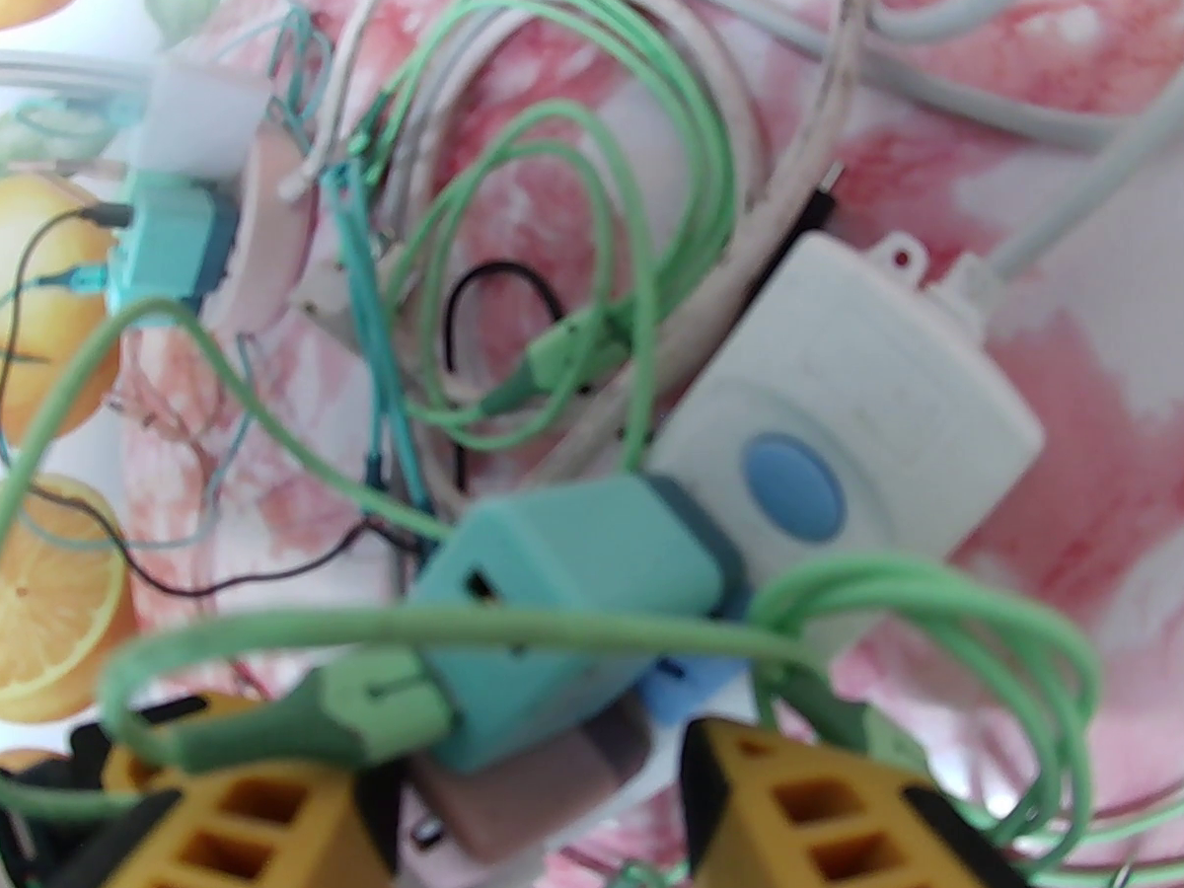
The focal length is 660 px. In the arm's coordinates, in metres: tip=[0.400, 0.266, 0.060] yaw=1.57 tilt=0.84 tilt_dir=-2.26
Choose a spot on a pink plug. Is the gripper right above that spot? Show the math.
Pink plug: pixel (534, 795)
Where the gripper would land: (656, 705)
Error right in the image ≈ -0.006 m
Error up in the image ≈ -0.009 m
Image right, in the arm's axes = (cos(yaw), sin(yaw)) = (cos(1.57), sin(1.57)) = (0.001, 1.000)
Image up, in the arm's axes = (-sin(yaw), cos(yaw)) = (-1.000, 0.001)
Move = error right × image right + error up × image up = -0.006 × (0.001, 1.000) + (-0.009) × (-1.000, 0.001) = (0.009, -0.006) m
Goal = tip + move = (0.400, 0.266) + (0.009, -0.006) = (0.409, 0.260) m
Length of the move = √(0.009² + (-0.006)²) = 0.011 m
Lined up (within 0.02 m)? 0.011 < 0.02, so yes
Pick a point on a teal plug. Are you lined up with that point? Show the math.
Teal plug: pixel (563, 589)
Where the gripper would land: (656, 705)
Error right in the image ≈ 0.009 m (measured parallel to the ground, though from here the point appears left of the landing spot)
Error up in the image ≈ 0.030 m
Image right, in the arm's axes = (cos(yaw), sin(yaw)) = (cos(1.57), sin(1.57)) = (0.001, 1.000)
Image up, in the arm's axes = (-sin(yaw), cos(yaw)) = (-1.000, 0.001)
Move = error right × image right + error up × image up = 0.009 × (0.001, 1.000) + 0.030 × (-1.000, 0.001) = (-0.030, 0.009) m
Goal = tip + move = (0.400, 0.266) + (-0.030, 0.009) = (0.370, 0.275) m
Length of the move = √((-0.030)² + 0.009²) = 0.031 m
Lined up (within 0.02 m)? 0.031 ≥ 0.02, so no
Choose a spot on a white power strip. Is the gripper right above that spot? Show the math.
White power strip: pixel (871, 400)
Where the gripper would land: (656, 705)
Error right in the image ≈ 0.038 m
Error up in the image ≈ 0.053 m
Image right, in the arm's axes = (cos(yaw), sin(yaw)) = (cos(1.57), sin(1.57)) = (0.001, 1.000)
Image up, in the arm's axes = (-sin(yaw), cos(yaw)) = (-1.000, 0.001)
Move = error right × image right + error up × image up = 0.038 × (0.001, 1.000) + 0.053 × (-1.000, 0.001) = (-0.053, 0.038) m
Goal = tip + move = (0.400, 0.266) + (-0.053, 0.038) = (0.347, 0.304) m
Length of the move = √((-0.053)² + 0.038²) = 0.065 m
Lined up (within 0.02 m)? 0.065 ≥ 0.02, so no
